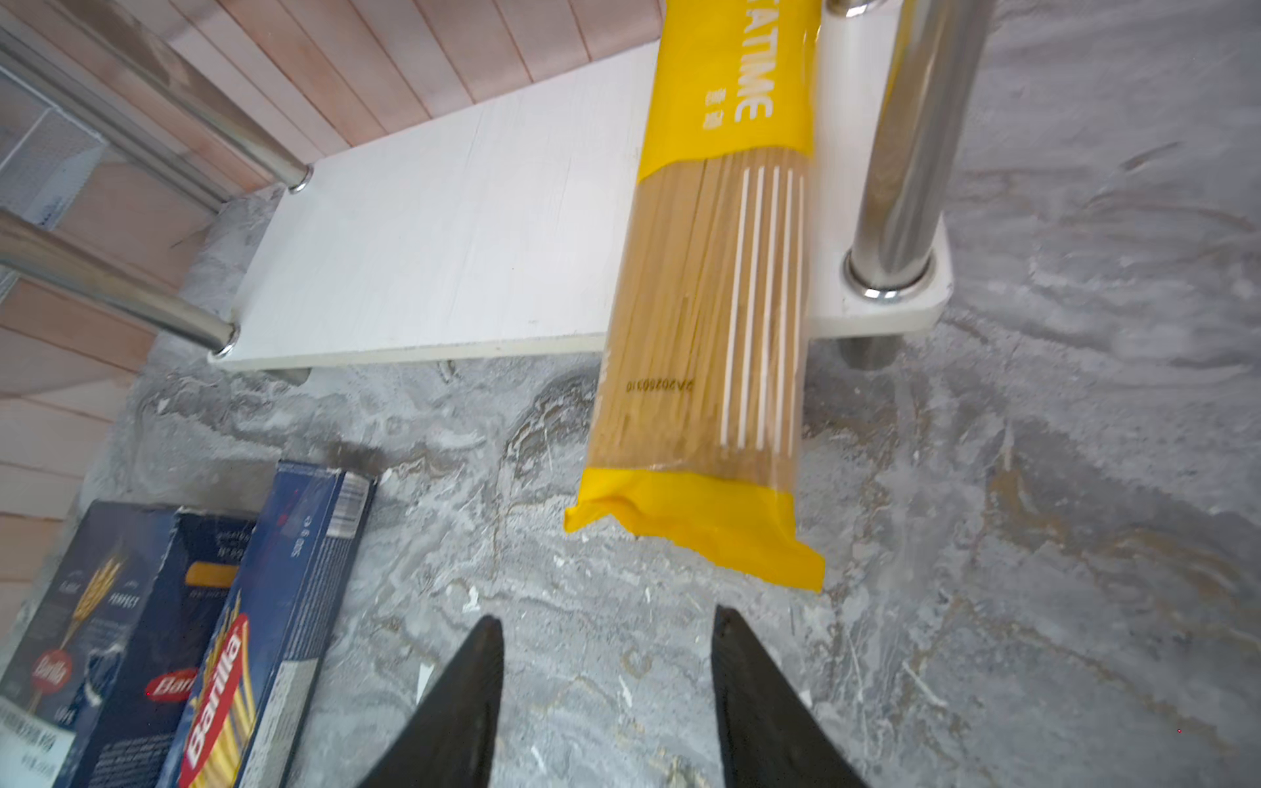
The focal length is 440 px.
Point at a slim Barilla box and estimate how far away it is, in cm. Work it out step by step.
Location: (256, 677)
Edges: (221, 616), (323, 654)
Size in the image = √((323 − 221)² + (654 − 616)²) = 109 px
Physical size ≈ 7.1 cm
Distance from the camera = focal length × physical size ÷ size in the image = 440 × 7.1 ÷ 109 = 28.7 cm
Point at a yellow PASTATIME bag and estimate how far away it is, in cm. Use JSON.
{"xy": [689, 471], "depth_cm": 15.1}
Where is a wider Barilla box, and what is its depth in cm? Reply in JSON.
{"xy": [107, 658], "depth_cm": 26.4}
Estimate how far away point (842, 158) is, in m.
0.20
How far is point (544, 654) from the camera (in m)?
0.24
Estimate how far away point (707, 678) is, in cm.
20.6
